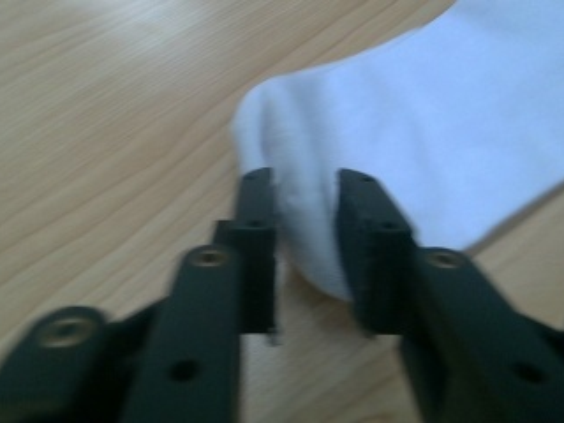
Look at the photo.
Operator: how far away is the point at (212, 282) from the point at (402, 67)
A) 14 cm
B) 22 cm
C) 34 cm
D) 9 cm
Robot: A
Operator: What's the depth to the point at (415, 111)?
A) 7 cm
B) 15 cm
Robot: B
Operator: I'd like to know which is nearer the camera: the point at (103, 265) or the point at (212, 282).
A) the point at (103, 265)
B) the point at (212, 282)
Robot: B
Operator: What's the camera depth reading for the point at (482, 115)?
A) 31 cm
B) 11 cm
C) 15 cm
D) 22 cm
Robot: C
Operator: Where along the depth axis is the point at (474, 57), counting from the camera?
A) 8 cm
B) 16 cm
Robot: B
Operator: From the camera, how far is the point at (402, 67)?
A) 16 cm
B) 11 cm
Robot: A
